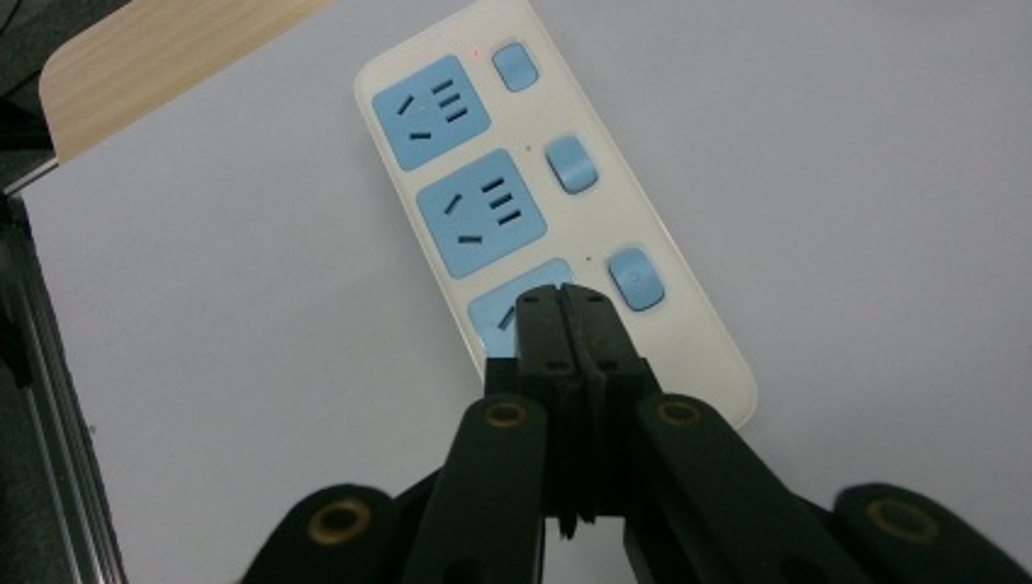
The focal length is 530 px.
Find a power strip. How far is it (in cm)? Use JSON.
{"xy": [529, 208], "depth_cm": 16.8}
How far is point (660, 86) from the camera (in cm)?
20.1
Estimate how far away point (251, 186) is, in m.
0.225
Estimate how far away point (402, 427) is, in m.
0.191
